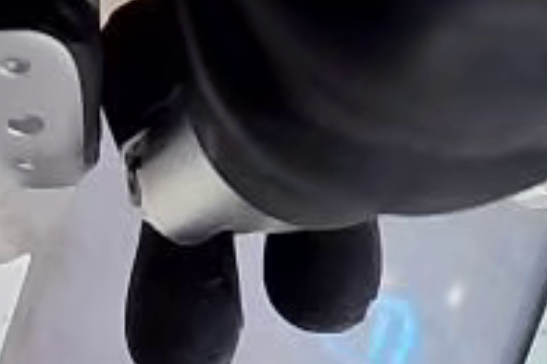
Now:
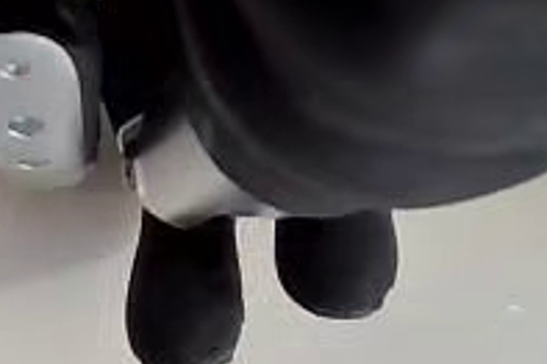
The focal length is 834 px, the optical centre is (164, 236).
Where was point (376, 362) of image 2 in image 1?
hidden
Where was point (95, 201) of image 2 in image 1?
out of view
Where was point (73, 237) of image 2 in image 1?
out of view
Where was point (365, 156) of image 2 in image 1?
on the gripper
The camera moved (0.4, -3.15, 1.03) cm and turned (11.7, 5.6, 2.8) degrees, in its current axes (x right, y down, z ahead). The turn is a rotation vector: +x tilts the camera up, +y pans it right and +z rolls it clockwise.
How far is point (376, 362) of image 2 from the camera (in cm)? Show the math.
Match in image 1: hidden, so can't triangulate
Estimated depth ≈ 13.8 cm
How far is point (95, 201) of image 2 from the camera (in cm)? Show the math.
Match in image 1: out of view, so can't triangulate
Estimated depth ≈ 13.3 cm
